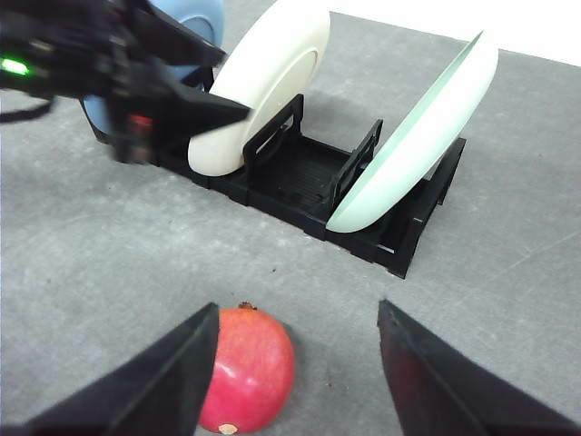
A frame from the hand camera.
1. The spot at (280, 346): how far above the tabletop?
60 millimeters
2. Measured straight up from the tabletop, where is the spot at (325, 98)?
0 millimeters
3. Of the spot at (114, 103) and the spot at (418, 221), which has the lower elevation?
the spot at (418, 221)
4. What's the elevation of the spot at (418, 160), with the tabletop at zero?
142 millimeters
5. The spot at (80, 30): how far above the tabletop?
208 millimeters
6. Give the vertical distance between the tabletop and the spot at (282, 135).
29 millimeters
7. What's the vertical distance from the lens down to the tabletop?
317 millimeters
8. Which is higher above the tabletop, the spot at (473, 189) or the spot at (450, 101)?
the spot at (450, 101)
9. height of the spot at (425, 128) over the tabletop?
161 millimeters
